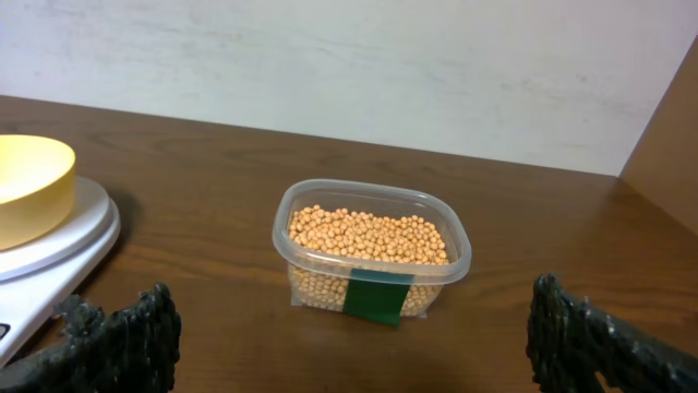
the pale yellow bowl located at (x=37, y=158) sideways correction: left 10.6in
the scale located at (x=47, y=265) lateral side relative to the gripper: left
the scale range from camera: 10.4in
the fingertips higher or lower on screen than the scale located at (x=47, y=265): lower
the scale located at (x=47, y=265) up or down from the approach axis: down
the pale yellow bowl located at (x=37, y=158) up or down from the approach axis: down
